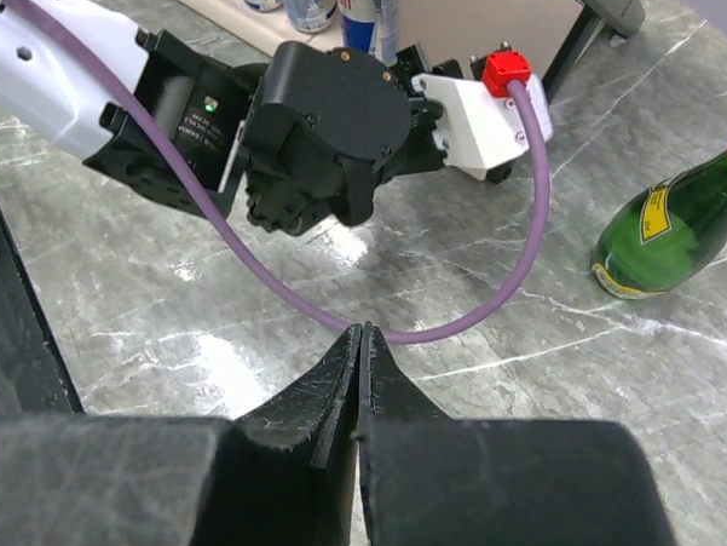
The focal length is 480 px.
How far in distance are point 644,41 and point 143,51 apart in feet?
1.561

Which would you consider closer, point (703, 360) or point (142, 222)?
point (703, 360)

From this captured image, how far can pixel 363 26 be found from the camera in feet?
1.335

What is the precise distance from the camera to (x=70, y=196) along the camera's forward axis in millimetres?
487

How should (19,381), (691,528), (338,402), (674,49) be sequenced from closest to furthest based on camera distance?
1. (338,402)
2. (691,528)
3. (19,381)
4. (674,49)

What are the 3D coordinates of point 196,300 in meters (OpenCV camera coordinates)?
(-0.150, 0.025, 0.433)

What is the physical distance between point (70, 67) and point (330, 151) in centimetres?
12.1

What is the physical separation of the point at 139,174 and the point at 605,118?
1.354 ft

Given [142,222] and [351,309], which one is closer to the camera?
[351,309]

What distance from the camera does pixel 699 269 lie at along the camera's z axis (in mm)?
315

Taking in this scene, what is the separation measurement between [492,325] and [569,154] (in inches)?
7.17

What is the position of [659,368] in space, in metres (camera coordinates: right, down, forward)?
(0.237, 0.076, 0.369)

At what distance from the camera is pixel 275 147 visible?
23.9 centimetres

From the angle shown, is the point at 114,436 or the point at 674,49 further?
the point at 674,49

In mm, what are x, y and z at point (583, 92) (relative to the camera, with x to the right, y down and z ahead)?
(217, -178, 461)

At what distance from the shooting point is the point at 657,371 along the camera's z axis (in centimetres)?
36.8

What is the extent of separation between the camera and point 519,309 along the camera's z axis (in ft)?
1.302

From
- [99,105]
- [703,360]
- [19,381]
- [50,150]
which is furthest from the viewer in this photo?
[50,150]

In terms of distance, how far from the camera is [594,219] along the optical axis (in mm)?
416

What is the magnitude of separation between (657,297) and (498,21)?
0.998 feet

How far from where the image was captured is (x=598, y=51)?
0.475m

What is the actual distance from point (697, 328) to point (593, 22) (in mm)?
257

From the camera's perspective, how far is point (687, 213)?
277 mm
